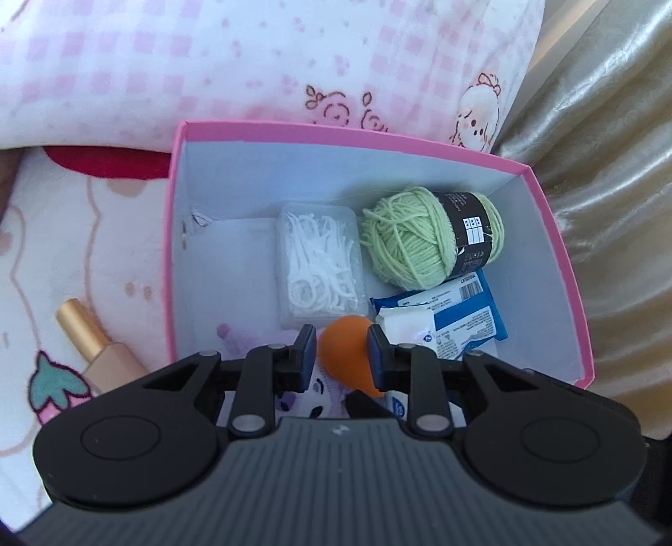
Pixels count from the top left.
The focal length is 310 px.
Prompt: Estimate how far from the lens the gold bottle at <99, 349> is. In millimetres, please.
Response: Roughly 151 millimetres

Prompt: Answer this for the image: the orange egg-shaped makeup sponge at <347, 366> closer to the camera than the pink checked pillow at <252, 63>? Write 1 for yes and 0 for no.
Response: 1

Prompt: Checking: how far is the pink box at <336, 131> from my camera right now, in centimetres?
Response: Roughly 16.7 centimetres

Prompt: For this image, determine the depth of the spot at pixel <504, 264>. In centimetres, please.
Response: Roughly 27.5 centimetres

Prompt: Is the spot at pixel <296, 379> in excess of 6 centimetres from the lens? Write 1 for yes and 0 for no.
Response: 1

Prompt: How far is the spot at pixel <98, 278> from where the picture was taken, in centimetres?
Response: Roughly 17.8 centimetres

